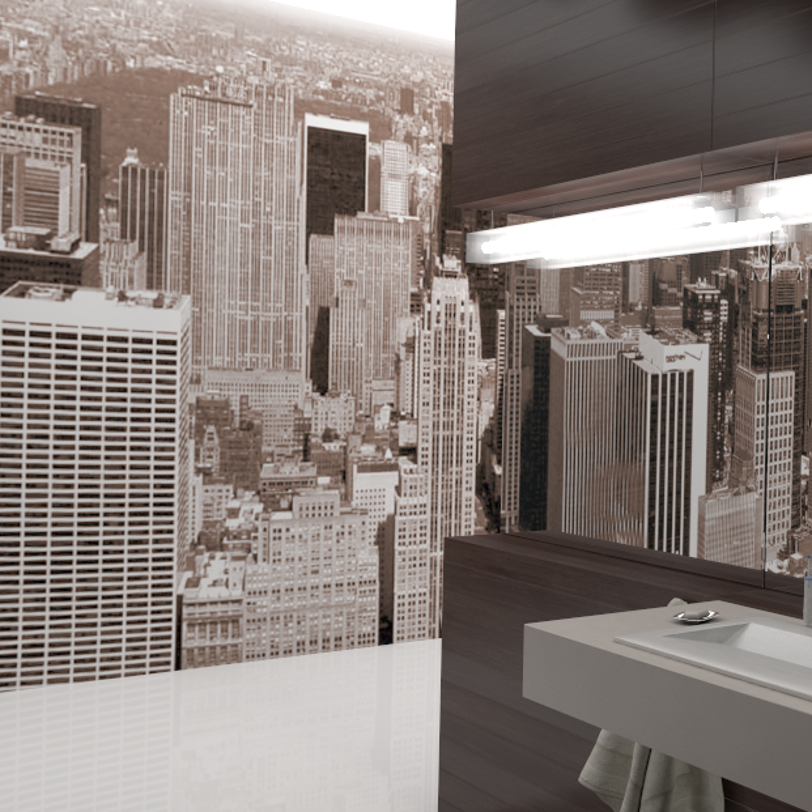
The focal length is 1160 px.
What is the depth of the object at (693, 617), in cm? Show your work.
Edge pixels: (675, 618), (717, 615)
Real size ~ 7.8 cm
Apparent size = sqrt((717 - 675)**2 + (618 - 615)**2) = 42 px
Depth = focal length * real size / apparent size = 1160 * 7.8 / 42 = 215.4 cm
